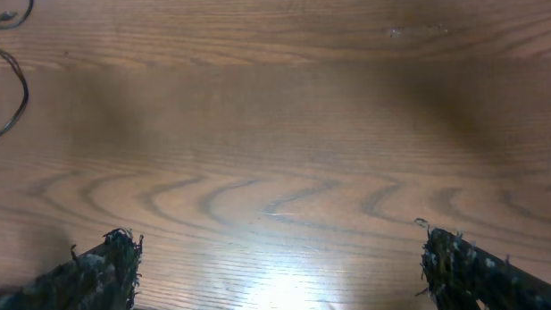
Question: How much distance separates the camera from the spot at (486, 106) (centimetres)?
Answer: About 38.9 cm.

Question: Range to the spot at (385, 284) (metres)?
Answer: About 0.379 m.

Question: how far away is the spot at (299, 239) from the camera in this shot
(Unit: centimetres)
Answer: About 40.5 cm.

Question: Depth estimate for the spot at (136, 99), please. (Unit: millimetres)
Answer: About 477 mm.

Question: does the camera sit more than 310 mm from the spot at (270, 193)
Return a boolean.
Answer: True

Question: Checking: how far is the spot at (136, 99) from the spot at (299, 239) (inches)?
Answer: About 13.6 in.

